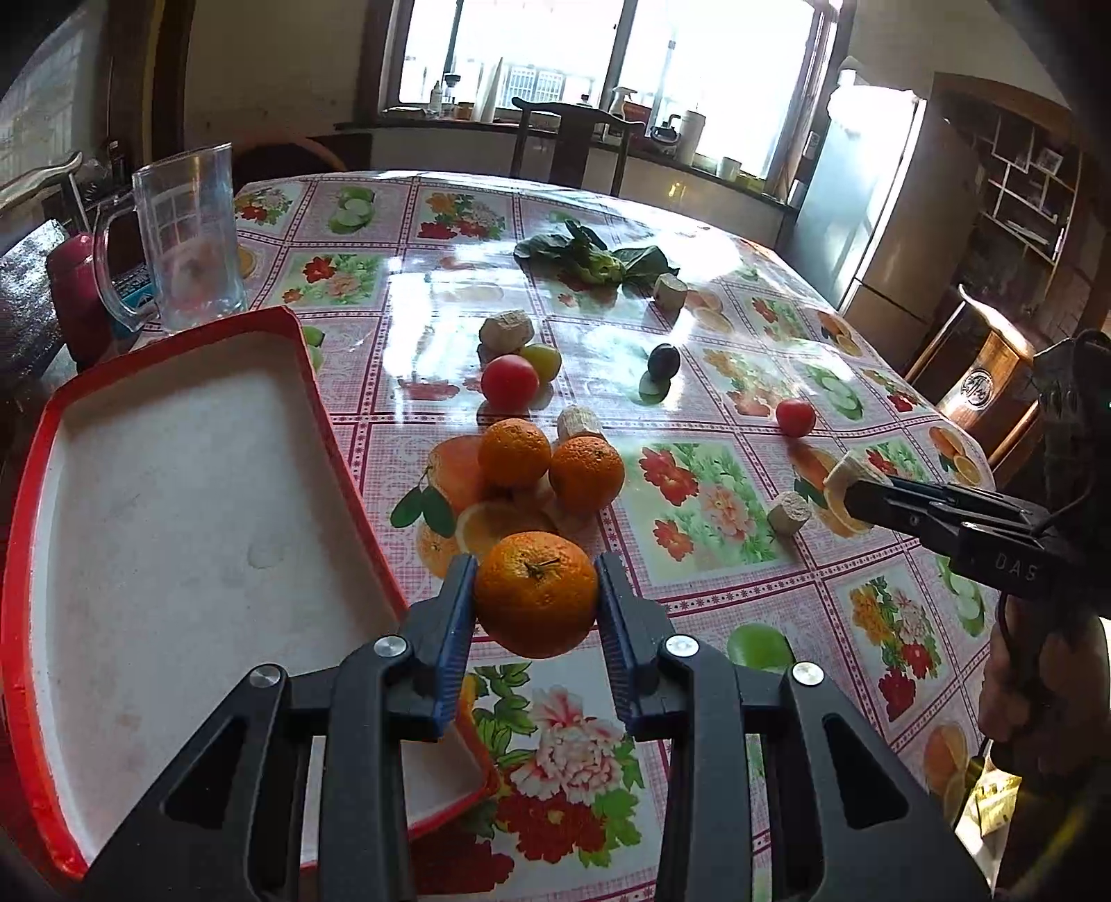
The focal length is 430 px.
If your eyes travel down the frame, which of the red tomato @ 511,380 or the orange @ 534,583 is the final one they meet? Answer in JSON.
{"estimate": "the orange"}

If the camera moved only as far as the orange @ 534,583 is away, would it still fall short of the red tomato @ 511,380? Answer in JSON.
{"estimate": "yes"}

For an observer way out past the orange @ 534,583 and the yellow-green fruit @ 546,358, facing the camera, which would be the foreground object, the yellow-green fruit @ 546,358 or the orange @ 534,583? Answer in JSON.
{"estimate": "the yellow-green fruit"}

